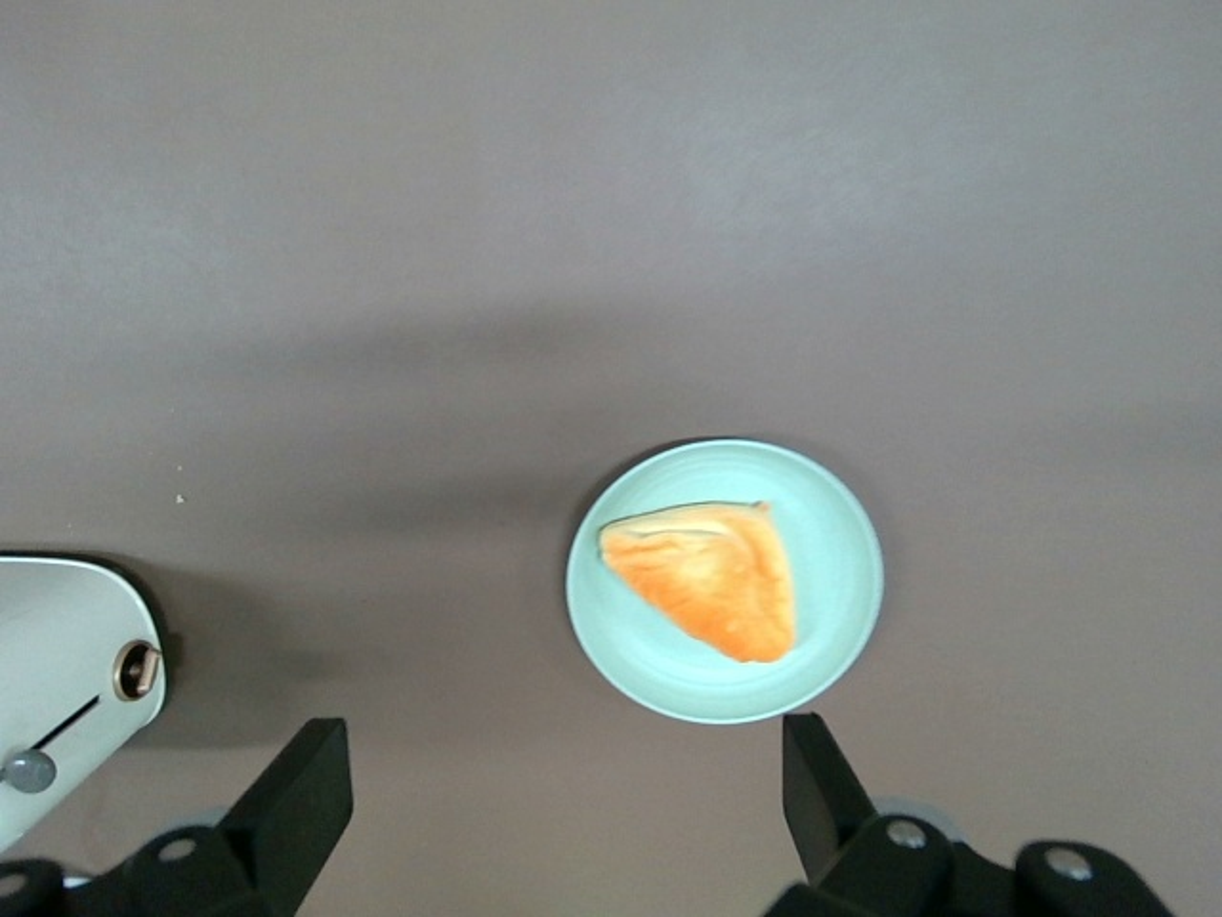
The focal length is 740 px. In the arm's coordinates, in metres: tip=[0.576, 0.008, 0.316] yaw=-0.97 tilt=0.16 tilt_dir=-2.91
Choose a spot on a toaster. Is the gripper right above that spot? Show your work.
Toaster: at (67, 661)
Where the gripper would land: (634, 403)
Gap right in the image ≈ -0.337 m
Gap up in the image ≈ -0.134 m
Image right, in the arm's axes = (cos(yaw), sin(yaw)) = (cos(-0.97), sin(-0.97)) = (0.565, -0.825)
Image up, in the arm's axes = (-sin(yaw), cos(yaw)) = (0.825, 0.565)
Move = gap right × image right + gap up × image up = -0.337 × (0.565, -0.825) + (-0.134) × (0.825, 0.565) = (-0.301, 0.202) m
New position = tip + move = (0.576, 0.008) + (-0.301, 0.202) = (0.275, 0.210) m
Distance to move = √((-0.301)² + 0.202²) = 0.362 m
Lined up (within 0.02 m)? 0.362 ≥ 0.02, so no
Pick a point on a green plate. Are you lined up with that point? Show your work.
Green plate: at (839, 575)
Where the gripper would land: (634, 403)
Gap right in the image ≈ 0.132 m
Gap up in the image ≈ -0.116 m
Image right, in the arm's axes = (cos(yaw), sin(yaw)) = (cos(-0.97), sin(-0.97)) = (0.565, -0.825)
Image up, in the arm's axes = (-sin(yaw), cos(yaw)) = (0.825, 0.565)
Move = gap right × image right + gap up × image up = 0.132 × (0.565, -0.825) + (-0.116) × (0.825, 0.565) = (-0.021, -0.174) m
New position = tip + move = (0.576, 0.008) + (-0.021, -0.174) = (0.555, -0.166) m
Distance to move = √((-0.021)² + (-0.174)²) = 0.175 m
Lined up (within 0.02 m)? 0.175 ≥ 0.02, so no
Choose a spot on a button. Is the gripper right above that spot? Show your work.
Button: at (31, 770)
Where the gripper would land: (634, 403)
Gap right in the image ≈ -0.316 m
Gap up in the image ≈ -0.163 m
Image right, in the arm's axes = (cos(yaw), sin(yaw)) = (cos(-0.97), sin(-0.97)) = (0.565, -0.825)
Image up, in the arm's axes = (-sin(yaw), cos(yaw)) = (0.825, 0.565)
Move = gap right × image right + gap up × image up = -0.316 × (0.565, -0.825) + (-0.163) × (0.825, 0.565) = (-0.313, 0.169) m
New position = tip + move = (0.576, 0.008) + (-0.313, 0.169) = (0.263, 0.177) m
Distance to move = √((-0.313)² + 0.169²) = 0.356 m
Lined up (within 0.02 m)? 0.356 ≥ 0.02, so no
